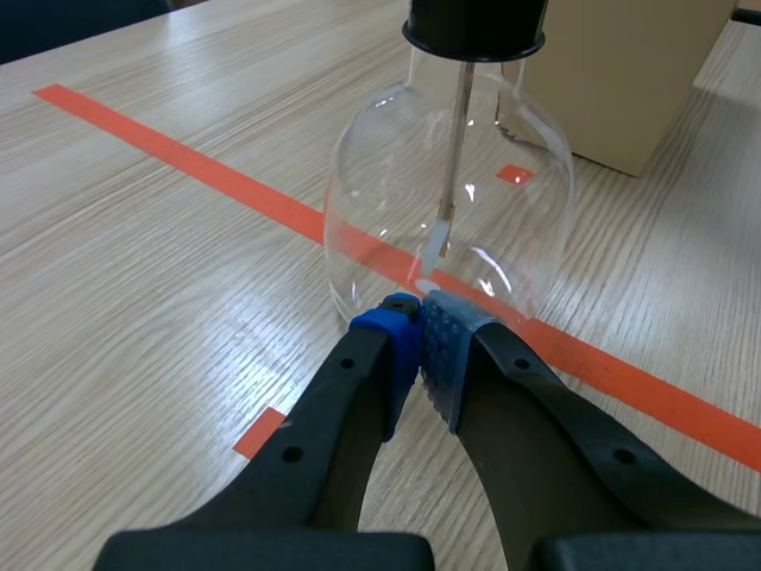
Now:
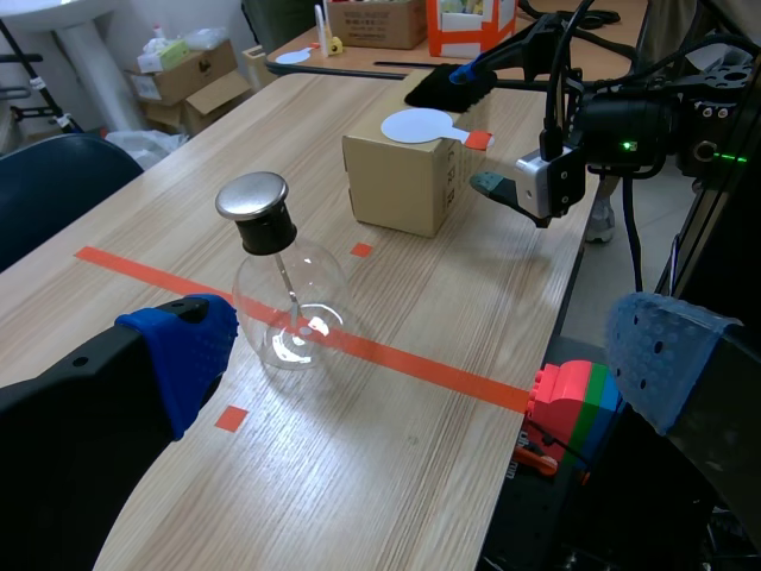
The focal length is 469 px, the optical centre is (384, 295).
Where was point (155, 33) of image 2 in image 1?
out of view
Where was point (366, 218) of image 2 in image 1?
hidden
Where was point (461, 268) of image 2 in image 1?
[701, 234]
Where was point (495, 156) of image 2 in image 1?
[710, 87]
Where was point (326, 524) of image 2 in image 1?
out of view
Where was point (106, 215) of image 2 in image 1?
[100, 52]
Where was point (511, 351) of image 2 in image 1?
out of view
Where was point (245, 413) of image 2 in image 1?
hidden
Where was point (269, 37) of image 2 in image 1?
out of view
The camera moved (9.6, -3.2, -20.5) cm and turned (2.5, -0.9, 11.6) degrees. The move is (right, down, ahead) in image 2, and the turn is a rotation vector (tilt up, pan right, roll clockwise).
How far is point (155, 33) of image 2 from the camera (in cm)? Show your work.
In image 1: out of view, so can't triangulate
Estimated depth ≈ 214.7 cm
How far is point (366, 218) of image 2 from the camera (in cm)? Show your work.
In image 1: hidden, so can't triangulate
Estimated depth ≈ 52.1 cm
